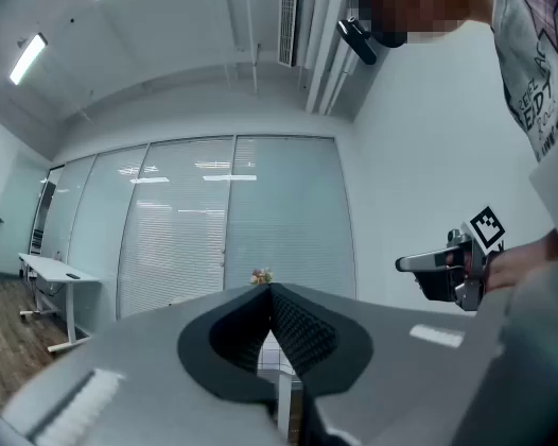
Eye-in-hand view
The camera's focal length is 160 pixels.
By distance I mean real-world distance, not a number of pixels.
The estimated distance from the spot at [375, 130] to the spot at [336, 234] is 1.05 metres.
The scene depth at the spot at [375, 130] is 1.24 metres.
The Euclidean distance from the spot at [283, 213] to the spot at [406, 238] measures 0.95 metres.
The spot at [283, 213] appears at a camera distance of 1.31 metres.
From the spot at [361, 240] to the spot at [211, 78] it is 2.75 metres.
In camera coordinates, the spot at [367, 113] has a depth of 1.30 metres.
From the look of it, the spot at [406, 238] is 0.98 metres from the camera.
